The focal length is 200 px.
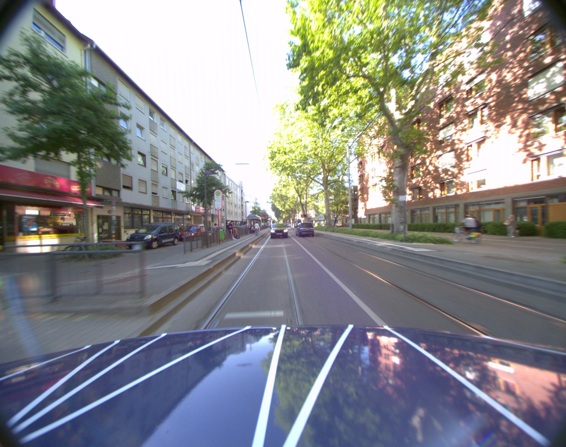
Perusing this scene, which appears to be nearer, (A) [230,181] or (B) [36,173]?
(B) [36,173]

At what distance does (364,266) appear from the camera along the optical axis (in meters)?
7.56

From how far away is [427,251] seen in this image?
899 centimetres

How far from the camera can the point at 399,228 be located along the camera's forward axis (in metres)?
13.2

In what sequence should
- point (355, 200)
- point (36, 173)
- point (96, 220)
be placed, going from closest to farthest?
point (36, 173), point (96, 220), point (355, 200)

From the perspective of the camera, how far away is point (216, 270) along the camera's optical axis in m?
6.39

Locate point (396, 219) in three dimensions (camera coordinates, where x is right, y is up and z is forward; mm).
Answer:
(7518, 441, 13347)

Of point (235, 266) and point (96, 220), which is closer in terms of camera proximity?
point (235, 266)

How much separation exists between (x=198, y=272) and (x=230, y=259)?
2.33 metres

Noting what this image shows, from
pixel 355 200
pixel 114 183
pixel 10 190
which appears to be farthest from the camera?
pixel 355 200

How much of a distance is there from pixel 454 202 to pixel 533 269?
2053cm

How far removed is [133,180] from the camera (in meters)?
18.8

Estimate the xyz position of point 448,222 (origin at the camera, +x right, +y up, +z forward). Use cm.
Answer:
(1884, 41, 2279)

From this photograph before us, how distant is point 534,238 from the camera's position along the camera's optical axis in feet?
45.7

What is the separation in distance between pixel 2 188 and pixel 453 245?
22904 mm

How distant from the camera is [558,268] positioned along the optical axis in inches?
212

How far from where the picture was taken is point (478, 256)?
7609 mm

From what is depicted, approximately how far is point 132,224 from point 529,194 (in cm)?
3325

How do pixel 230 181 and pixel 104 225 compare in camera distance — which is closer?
pixel 104 225

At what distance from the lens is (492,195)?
17906mm

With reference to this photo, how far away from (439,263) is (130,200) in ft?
75.0

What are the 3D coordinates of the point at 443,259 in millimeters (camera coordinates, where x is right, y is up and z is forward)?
(5572, -1175, 6946)

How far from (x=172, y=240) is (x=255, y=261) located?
33.9 ft
